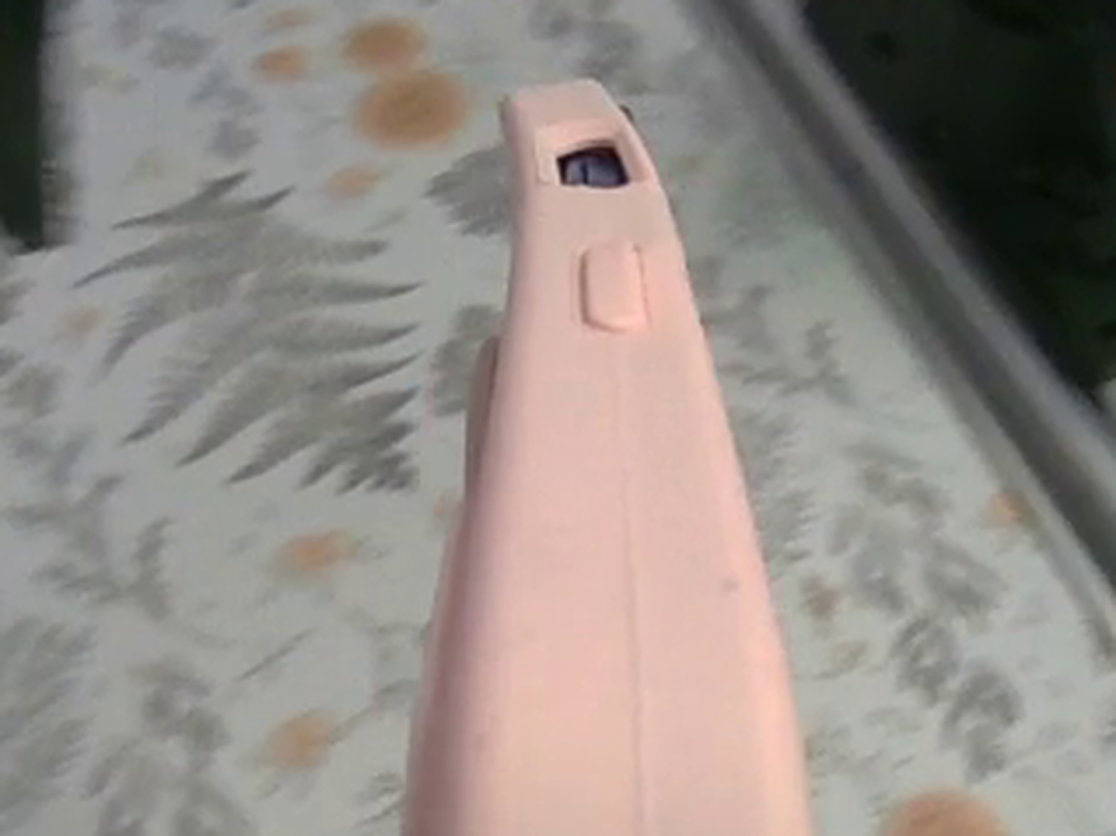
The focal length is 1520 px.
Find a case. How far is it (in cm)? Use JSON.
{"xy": [613, 774], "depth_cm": 6.5}
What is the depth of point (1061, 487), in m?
0.426
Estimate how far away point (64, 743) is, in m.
0.388
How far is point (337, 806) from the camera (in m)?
0.374
